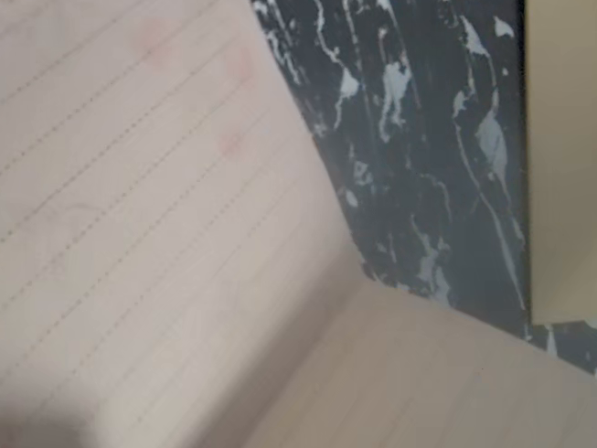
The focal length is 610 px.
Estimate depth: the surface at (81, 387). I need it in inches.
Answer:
4.0 in
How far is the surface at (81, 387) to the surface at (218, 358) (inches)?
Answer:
1.2 in
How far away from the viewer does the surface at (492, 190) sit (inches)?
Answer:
8.0 in
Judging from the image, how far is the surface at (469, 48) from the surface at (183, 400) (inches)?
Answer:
5.1 in
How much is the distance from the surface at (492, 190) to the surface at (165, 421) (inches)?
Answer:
5.0 in
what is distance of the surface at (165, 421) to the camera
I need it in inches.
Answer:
4.5 in
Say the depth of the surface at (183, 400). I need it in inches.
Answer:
4.6 in
